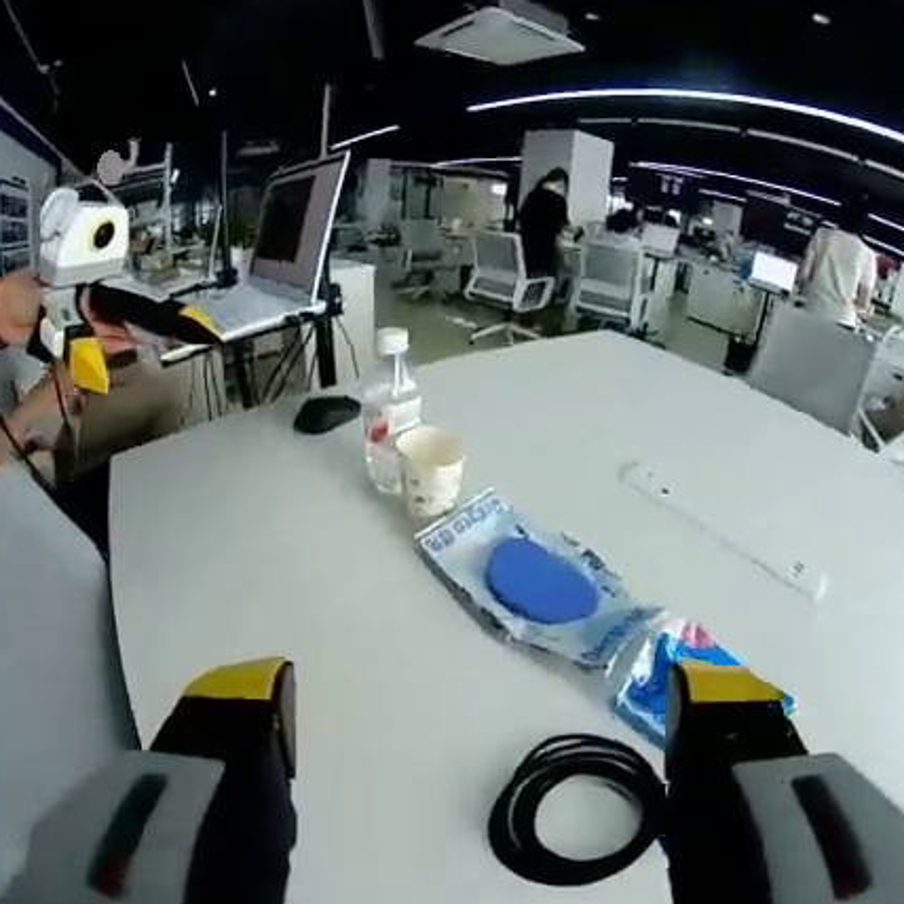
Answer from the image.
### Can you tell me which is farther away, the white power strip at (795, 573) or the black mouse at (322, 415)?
black mouse

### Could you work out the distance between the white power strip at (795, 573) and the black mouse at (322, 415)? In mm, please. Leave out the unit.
631

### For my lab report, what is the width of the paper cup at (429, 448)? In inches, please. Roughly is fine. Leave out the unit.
2

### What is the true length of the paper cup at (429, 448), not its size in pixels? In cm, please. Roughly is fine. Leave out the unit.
9

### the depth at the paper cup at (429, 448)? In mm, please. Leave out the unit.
421

